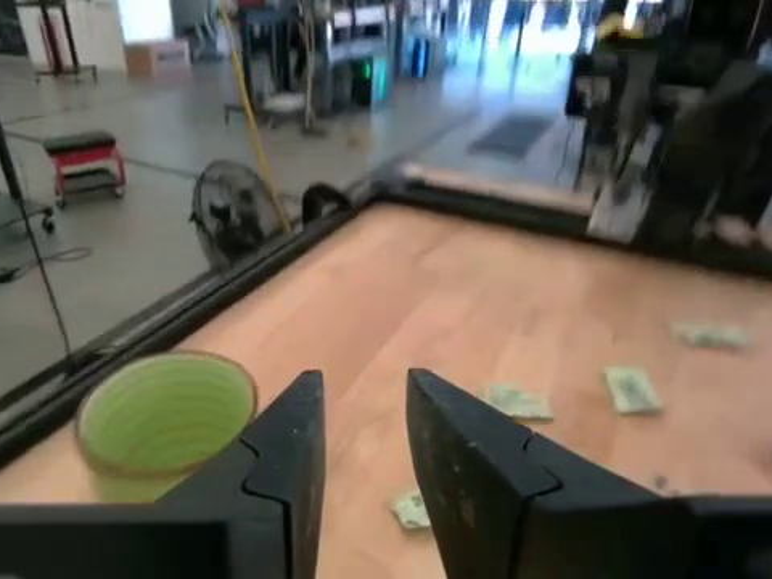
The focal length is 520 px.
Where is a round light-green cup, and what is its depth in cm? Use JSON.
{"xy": [171, 409], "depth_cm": 28.8}
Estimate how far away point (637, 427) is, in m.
0.381
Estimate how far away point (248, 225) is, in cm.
187.4
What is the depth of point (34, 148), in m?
4.000
